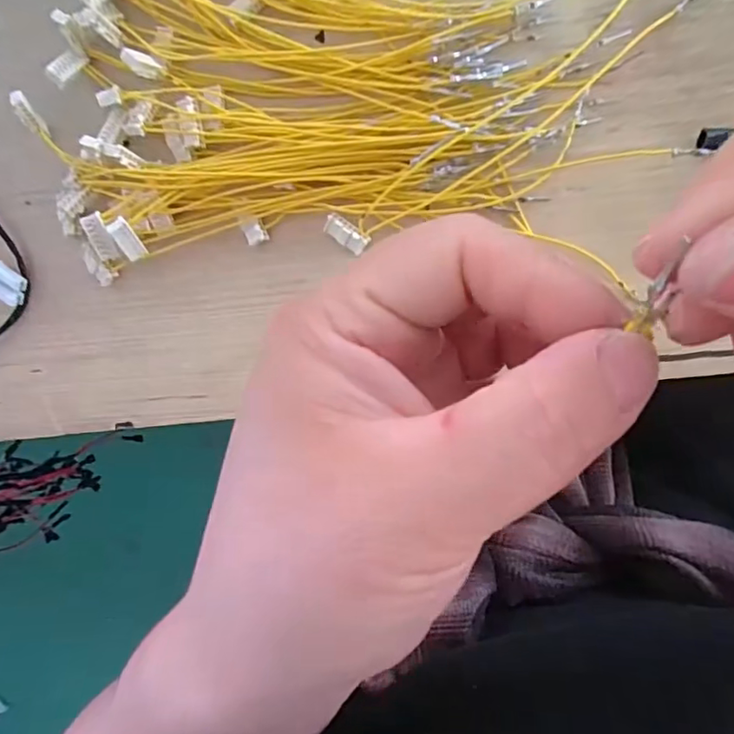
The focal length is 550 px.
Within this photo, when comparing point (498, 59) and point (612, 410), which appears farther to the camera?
point (498, 59)

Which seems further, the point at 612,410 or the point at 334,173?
the point at 334,173

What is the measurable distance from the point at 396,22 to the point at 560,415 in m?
0.200

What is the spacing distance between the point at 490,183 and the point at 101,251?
169mm

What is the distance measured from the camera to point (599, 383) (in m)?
0.093

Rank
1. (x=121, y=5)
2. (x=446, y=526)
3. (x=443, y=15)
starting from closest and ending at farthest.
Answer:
1. (x=446, y=526)
2. (x=443, y=15)
3. (x=121, y=5)

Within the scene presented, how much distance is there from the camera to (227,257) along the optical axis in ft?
0.829

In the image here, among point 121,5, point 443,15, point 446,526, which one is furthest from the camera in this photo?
point 121,5

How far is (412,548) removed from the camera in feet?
0.296

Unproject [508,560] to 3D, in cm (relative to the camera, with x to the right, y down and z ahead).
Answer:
(6.7, 9.1, 26.0)

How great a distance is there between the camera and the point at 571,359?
9.4cm

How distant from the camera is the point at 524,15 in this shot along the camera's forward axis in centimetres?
21.7

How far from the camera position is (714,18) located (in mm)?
215

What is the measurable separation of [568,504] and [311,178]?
21.3cm

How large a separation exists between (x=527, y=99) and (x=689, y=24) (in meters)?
0.068

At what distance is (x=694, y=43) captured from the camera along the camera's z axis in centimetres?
21.7

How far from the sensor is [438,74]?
0.737 feet

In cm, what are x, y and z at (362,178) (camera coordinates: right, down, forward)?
(-0.2, -7.9, 22.9)

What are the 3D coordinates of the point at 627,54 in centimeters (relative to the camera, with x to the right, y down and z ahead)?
(10.1, -12.1, 21.3)

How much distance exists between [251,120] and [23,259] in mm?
126

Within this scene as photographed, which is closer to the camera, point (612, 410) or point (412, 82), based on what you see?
point (612, 410)

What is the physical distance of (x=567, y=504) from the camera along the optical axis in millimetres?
296

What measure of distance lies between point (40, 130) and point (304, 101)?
11.9 centimetres
